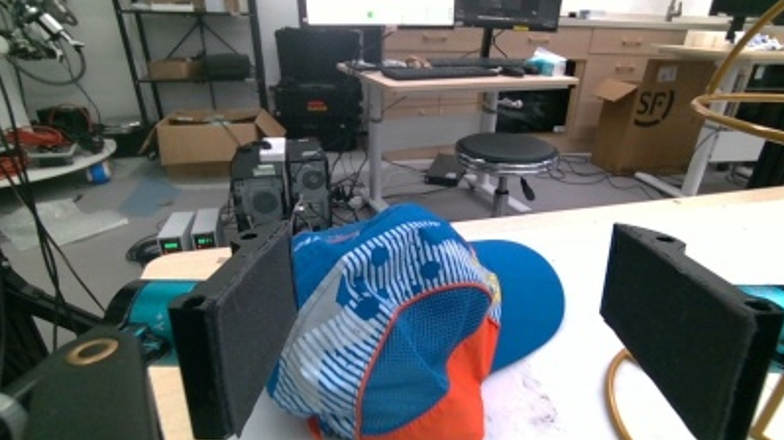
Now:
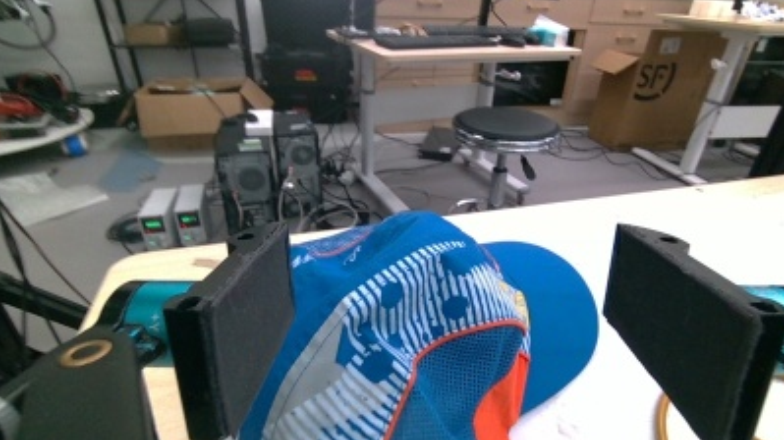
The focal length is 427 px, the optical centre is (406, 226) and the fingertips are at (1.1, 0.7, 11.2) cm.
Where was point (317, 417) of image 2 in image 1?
[321, 341]
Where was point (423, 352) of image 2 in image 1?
[404, 304]
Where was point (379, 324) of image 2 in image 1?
[370, 279]
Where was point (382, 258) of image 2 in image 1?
[373, 230]
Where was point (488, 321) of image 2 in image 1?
[456, 281]
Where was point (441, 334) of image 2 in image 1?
[419, 291]
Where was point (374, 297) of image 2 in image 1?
[366, 257]
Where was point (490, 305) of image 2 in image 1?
[458, 269]
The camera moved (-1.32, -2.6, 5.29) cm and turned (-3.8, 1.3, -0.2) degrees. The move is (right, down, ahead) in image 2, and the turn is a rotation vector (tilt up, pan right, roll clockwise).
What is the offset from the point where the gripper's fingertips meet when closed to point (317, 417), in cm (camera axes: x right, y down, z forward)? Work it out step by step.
Match in image 1: (321, 341)
Lens distortion: small
Without the rotation = (321, 341) rotated by (3.8, -1.3, 0.2) degrees = (312, 311)
Shift in y = 311 - 417 = -106 px
Pixels from centre = 311 - 226 = 85 px
Depth = (focal length * move down - pixels from centre * move ahead) / shift = (427 * (-2.6) - 85 * 5.29) / (-106) = (-1110.2 - 449.65) / (-106) = -1559.85 / (-106) = 14.7 cm
Right of the camera = (x - centre x) * depth / focal length = (317 - 406) * 14.7 / 427 = -3.1 cm
Down from the camera = (y - centre y) * depth / focal length = (417 - 226) * 14.7 / 427 = 6.6 cm
From the fingertips = (right, down, depth) - fingertips = (-3.1, 6.6, 14.7) - (1.1, 0.7, 11.2) = (-4.2, 5.9, 3.5) cm
If I closed now, would that point be between the fingertips? no
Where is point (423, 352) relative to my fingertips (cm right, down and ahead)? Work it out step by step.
Match in image 1: (404, 304)
Lens distortion: small
Without the rotation = (404, 304) rotated by (3.8, -1.3, 0.2) degrees = (394, 275)
Shift in y = 275 - 352 = -77 px
Pixels from centre = 275 - 226 = 49 px
Depth = (focal length * move down - pixels from centre * move ahead) / shift = (427 * (-2.6) - 49 * 5.29) / (-77) = (-1110.2 - 259.21) / (-77) = -1369.41 / (-77) = 17.8 cm
Right of the camera = (x - centre x) * depth / focal length = (423 - 406) * 17.8 / 427 = 0.7 cm
Down from the camera = (y - centre y) * depth / focal length = (352 - 226) * 17.8 / 427 = 5.3 cm
From the fingertips = (right, down, depth) - fingertips = (0.7, 5.3, 17.8) - (1.1, 0.7, 11.2) = (-0.4, 4.6, 6.6) cm
If I closed now, would that point be between the fingertips? no
